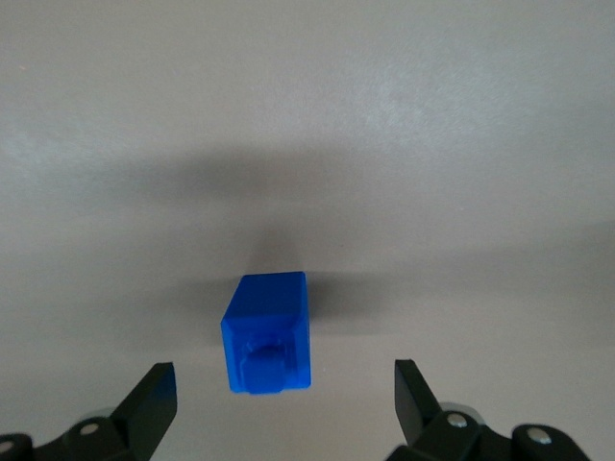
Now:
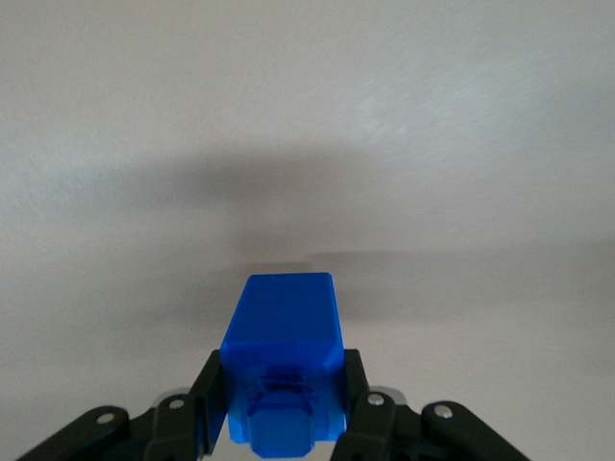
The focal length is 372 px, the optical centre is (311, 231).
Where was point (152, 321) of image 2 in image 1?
[171, 287]
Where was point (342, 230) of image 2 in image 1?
[356, 205]
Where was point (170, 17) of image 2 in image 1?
out of view
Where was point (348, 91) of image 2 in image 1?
[368, 75]
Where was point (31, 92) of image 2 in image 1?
[67, 62]
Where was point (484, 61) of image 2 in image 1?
[496, 52]
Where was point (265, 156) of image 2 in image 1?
[287, 132]
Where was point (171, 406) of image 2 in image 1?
on the gripper
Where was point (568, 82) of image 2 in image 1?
[572, 74]
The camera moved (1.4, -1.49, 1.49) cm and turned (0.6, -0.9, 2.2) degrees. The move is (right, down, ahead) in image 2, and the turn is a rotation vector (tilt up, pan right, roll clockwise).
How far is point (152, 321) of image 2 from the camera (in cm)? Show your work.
In image 1: (171, 287)
Lens distortion: small
With the camera's turn undone = (171, 287) rotated by (-0.6, 0.9, -2.2) degrees = (180, 296)
Shift in x = 180 - 152 = 28 px
Pixels from centre = 180 - 311 = -131 px
Depth = (focal length × move right - pixels from centre × move ahead) / shift = (372 × 1.4 - (-131) × 1.49) / 28 = (520.8 - (-195.19)) / 28 = 715.99 / 28 = 25.6 cm
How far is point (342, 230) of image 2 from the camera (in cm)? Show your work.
In image 1: (356, 205)
Lens distortion: small
With the camera's turn undone = (356, 205) rotated by (-0.6, 0.9, -2.2) degrees = (361, 207)
Shift in y = 207 - 230 = -23 px
Pixels from centre = 207 - 231 = -24 px
Depth = (focal length × move down - pixels from centre × move ahead) / shift = (372 × (-1.49) - (-24) × 1.49) / (-23) = (-554.28 - (-35.76)) / (-23) = -518.52 / (-23) = 22.5 cm
